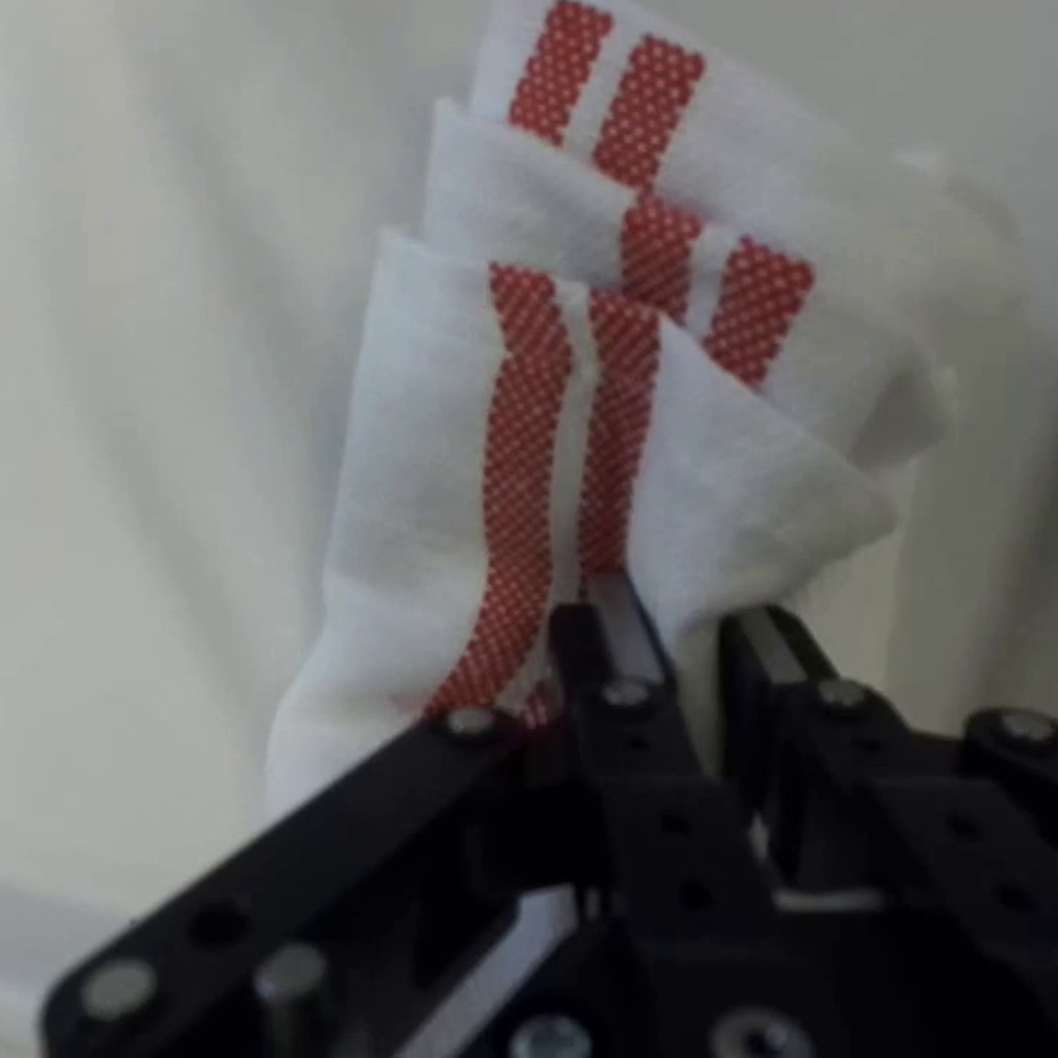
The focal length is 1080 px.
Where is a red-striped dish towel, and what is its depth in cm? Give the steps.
Position in the image: (676, 296)
Edges: (360, 357), (790, 591)
Size in pixels = √((790 - 360)² + (591 - 357)²) = 490 px
Physical size ≈ 6.9 cm
Distance = focal length · physical size / size in pixels = 1080 · 6.9 / 490 = 15.2 cm
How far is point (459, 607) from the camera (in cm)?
16.0
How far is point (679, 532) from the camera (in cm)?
14.4
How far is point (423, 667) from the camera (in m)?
0.16
